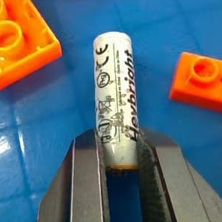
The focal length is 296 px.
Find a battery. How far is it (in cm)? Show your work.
Pixel: (114, 101)
Edge pixels: (95, 101), (136, 100)
Span in pixels = sqrt((136 - 95)^2 + (101 - 100)^2) = 41 px
Actual span ≈ 1.5 cm
Depth = focal length * actual span / span in pixels = 296 * 1.5 / 41 = 10.8 cm
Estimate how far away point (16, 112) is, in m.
0.121
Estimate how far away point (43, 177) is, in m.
0.112
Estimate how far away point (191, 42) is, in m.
0.127
